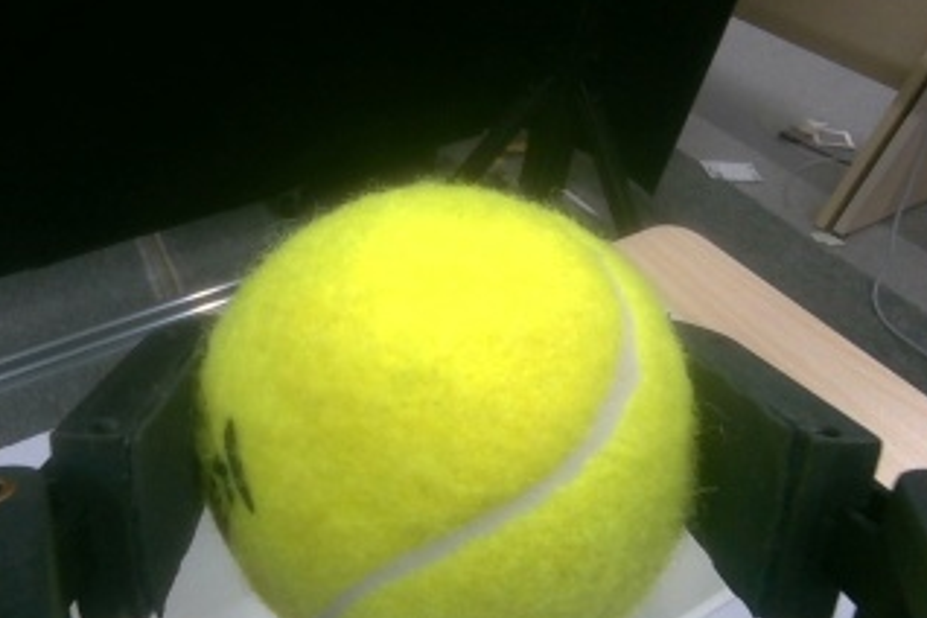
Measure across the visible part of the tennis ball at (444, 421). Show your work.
Actual size ~ 6.1 cm
Opposite edges: (202, 421), (695, 421)
Size in pixels = 695 - 202 = 493 px
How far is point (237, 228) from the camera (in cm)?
137.6
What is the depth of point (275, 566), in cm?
7.2
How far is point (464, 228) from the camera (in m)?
0.074
